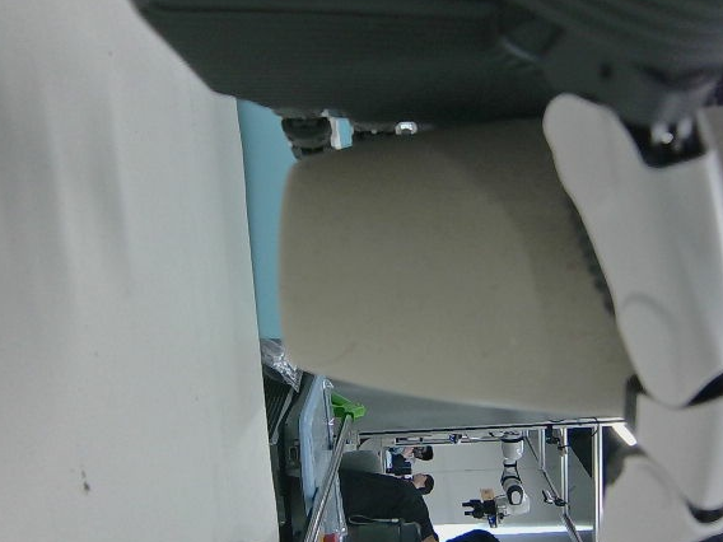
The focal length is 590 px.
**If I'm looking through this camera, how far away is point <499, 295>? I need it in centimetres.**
About 10.3 centimetres

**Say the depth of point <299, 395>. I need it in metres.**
About 0.813 metres

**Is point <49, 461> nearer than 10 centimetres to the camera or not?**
No

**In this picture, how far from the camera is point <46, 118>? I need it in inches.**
About 9.7 inches

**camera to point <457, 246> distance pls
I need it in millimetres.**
About 106 millimetres

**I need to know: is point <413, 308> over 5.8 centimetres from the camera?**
Yes

